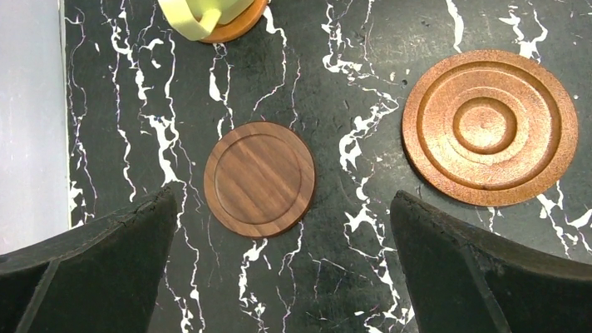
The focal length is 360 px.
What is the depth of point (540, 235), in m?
0.232
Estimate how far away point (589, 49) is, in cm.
24.6
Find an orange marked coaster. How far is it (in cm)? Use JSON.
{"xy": [491, 123], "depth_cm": 24.5}
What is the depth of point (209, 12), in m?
0.264
